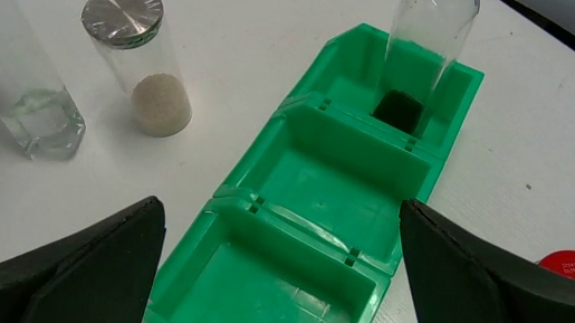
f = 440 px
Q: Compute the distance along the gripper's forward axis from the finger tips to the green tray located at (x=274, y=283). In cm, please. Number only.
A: 8.7
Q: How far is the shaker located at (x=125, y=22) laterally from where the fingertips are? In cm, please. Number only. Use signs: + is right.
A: -14.4
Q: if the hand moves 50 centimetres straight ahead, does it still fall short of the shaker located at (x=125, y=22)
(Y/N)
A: N.
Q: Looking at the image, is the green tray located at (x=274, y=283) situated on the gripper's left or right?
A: left
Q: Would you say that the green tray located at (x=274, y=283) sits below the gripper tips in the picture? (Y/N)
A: Y.
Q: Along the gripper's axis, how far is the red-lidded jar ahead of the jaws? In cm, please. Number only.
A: 4.9
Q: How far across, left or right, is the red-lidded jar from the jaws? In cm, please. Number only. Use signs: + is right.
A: 19.0
